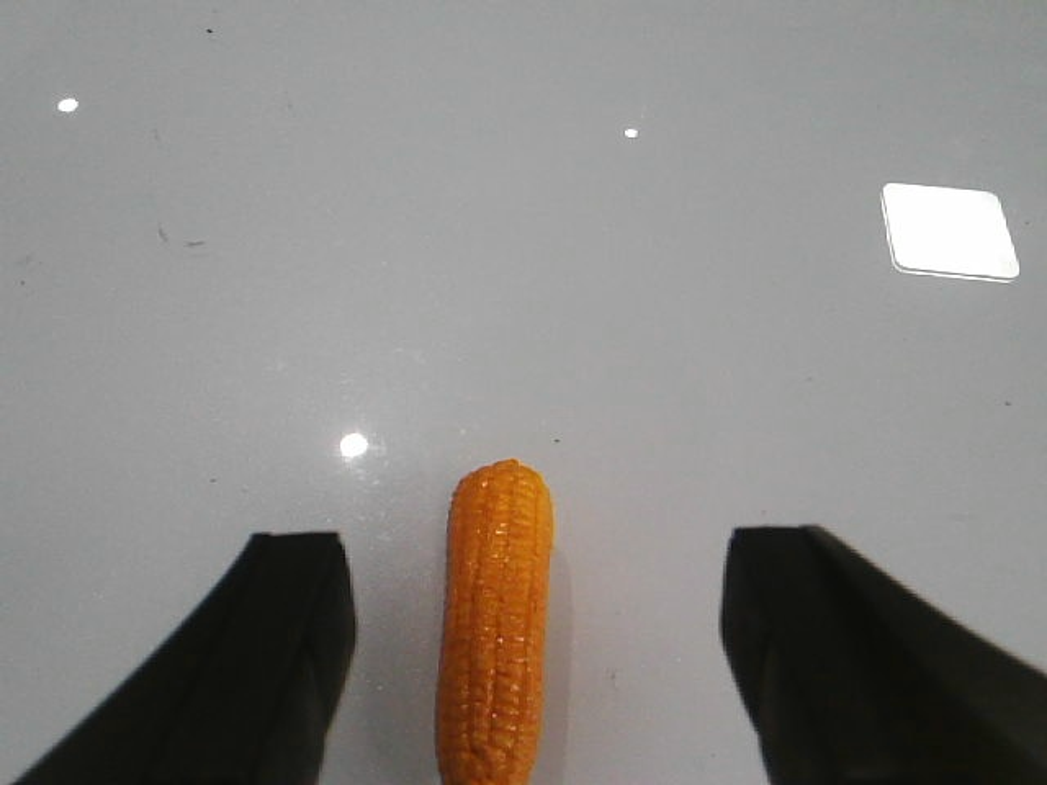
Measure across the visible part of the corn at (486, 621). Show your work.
True size ≈ 3.9 cm
Edge pixels: (443, 619), (546, 625)
Size in the image = √((546 - 443)² + (625 - 619)²) = 103 px
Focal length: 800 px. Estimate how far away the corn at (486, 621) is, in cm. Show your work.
Depth = focal length × true size / size in the image = 800 × 3.9 / 103 = 30.3 cm
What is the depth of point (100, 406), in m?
0.40
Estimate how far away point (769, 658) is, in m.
0.09
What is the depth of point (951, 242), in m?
0.48
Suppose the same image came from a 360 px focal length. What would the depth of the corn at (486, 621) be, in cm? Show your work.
Depth = focal length × true size / size in the image = 360 × 3.9 / 103 = 13.6 cm
